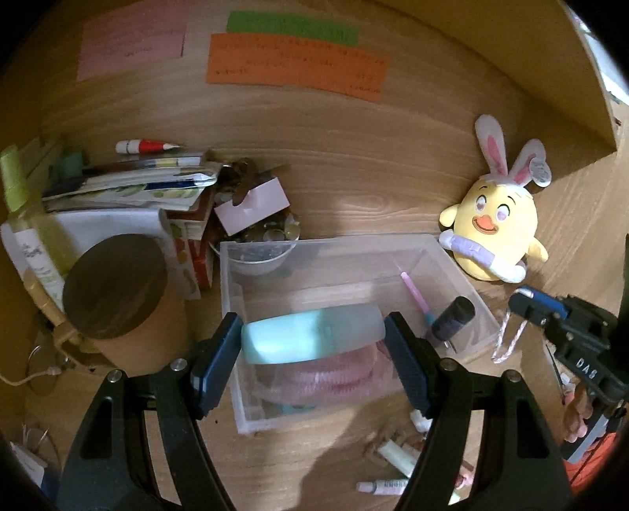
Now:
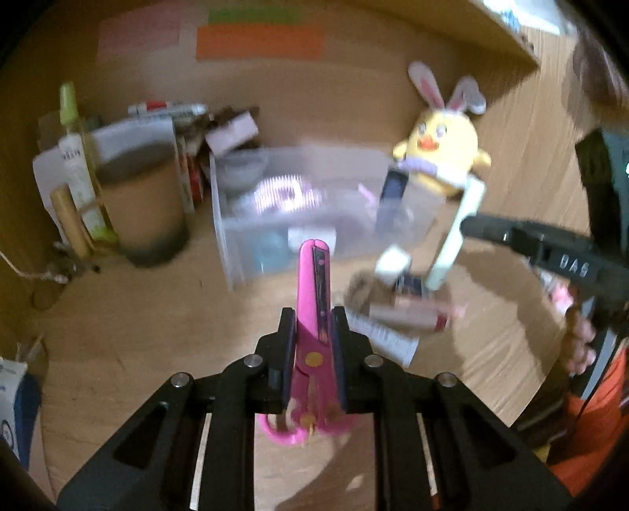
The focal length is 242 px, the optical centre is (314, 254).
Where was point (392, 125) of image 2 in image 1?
[446, 188]
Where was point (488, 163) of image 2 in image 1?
[544, 258]
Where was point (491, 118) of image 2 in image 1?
[553, 197]
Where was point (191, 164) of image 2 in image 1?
[195, 249]
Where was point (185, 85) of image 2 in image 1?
[191, 118]
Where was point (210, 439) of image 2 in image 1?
on the gripper
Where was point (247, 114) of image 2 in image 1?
[274, 180]
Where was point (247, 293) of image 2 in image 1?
[270, 440]
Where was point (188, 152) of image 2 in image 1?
[191, 235]
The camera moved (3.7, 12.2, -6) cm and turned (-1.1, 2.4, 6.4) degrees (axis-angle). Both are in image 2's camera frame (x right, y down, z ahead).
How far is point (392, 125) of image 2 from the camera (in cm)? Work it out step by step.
Same point in image 1: (446, 188)
Lens distortion: too large to triangulate
Depth by eye: about 43.8 cm
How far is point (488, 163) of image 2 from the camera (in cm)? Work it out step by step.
Same point in image 1: (544, 258)
Lens distortion: too large to triangulate
Depth by eye: about 31.4 cm
